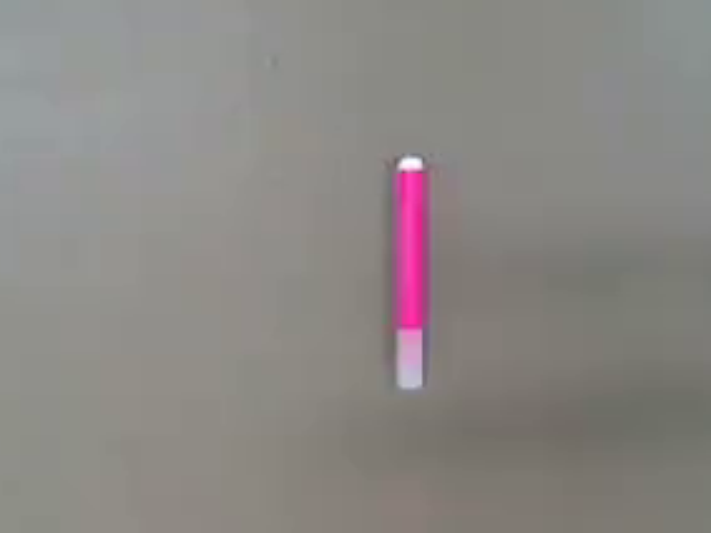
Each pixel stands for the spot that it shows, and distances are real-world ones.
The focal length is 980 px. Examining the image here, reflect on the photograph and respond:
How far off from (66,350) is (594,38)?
13.87 inches

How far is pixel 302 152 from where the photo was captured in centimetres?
56.6

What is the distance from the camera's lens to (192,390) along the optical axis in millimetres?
578

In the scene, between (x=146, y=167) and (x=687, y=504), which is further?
(x=687, y=504)

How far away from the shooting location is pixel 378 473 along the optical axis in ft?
1.933

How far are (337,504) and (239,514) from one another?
61mm

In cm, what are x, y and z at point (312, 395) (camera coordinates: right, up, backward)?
(-2.6, -7.8, -58.2)

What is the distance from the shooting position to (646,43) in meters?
0.570

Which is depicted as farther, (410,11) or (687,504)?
(687,504)

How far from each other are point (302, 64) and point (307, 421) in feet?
0.680

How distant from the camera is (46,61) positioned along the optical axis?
1.818 feet

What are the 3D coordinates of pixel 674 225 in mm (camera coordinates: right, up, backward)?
(185, 23, -582)

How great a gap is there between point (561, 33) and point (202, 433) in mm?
310

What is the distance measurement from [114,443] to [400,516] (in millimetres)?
181

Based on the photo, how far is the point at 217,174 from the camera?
0.565 metres

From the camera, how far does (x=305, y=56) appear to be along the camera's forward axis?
1.840 feet

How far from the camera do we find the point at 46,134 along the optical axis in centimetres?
55.8

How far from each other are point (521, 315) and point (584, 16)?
0.561 feet

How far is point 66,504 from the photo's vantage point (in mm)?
581

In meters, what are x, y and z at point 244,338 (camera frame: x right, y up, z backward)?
(-0.066, -0.043, -0.576)
